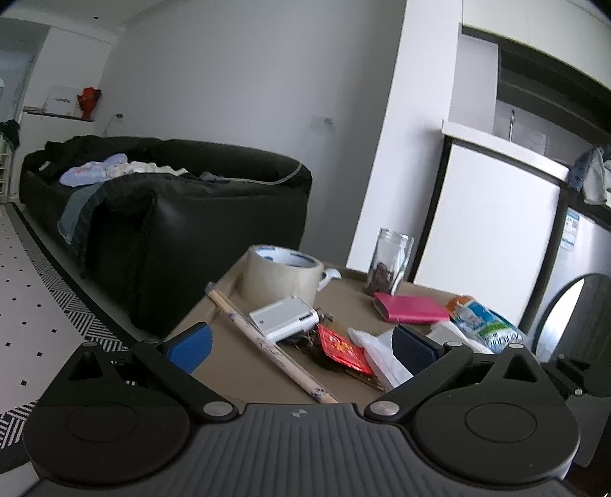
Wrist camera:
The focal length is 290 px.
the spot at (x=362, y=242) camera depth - 114.4 centimetres
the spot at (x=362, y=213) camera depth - 112.4 centimetres
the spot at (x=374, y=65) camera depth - 142.2 centimetres
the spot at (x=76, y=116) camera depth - 265.0 centimetres
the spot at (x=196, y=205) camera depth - 77.9 centimetres
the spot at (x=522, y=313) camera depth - 80.6 centimetres
